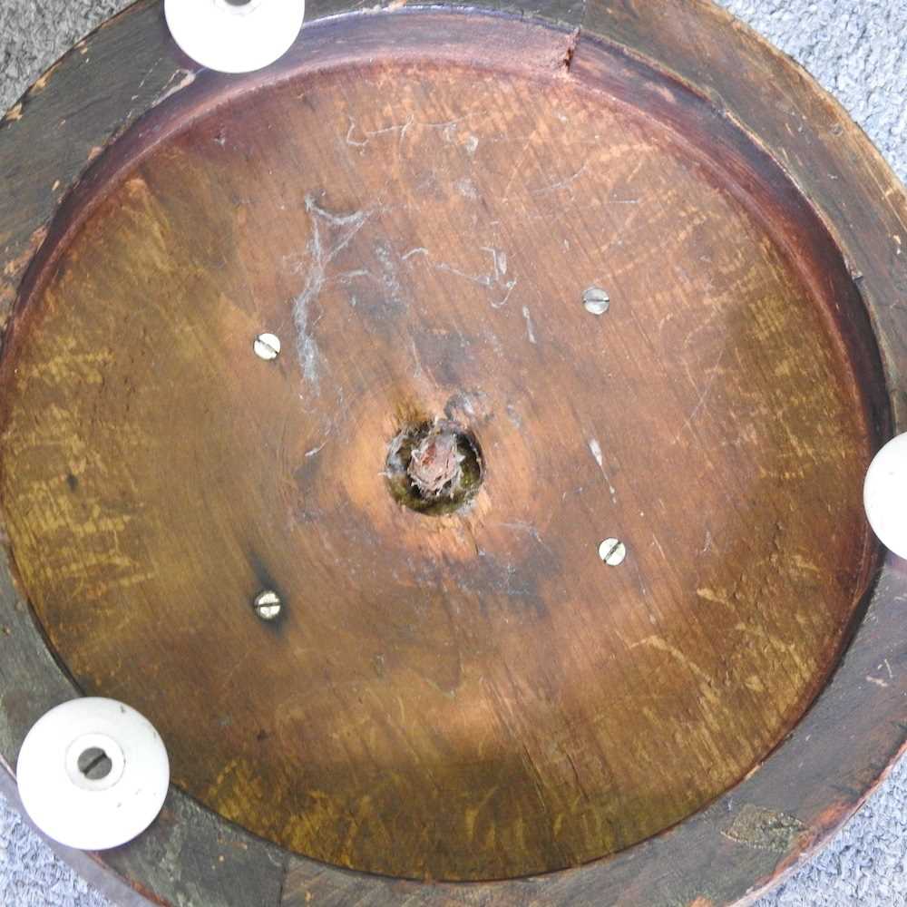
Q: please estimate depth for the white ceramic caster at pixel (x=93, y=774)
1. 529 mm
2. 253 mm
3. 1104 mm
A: 1. 529 mm
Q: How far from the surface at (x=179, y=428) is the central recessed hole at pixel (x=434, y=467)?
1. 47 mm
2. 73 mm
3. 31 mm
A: 2. 73 mm
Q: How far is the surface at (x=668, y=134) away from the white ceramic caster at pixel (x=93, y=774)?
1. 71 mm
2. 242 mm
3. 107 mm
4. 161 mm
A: 2. 242 mm
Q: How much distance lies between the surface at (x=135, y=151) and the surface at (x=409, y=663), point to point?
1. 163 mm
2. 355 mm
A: 1. 163 mm
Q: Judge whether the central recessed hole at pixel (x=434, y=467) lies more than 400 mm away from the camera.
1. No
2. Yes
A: 2. Yes
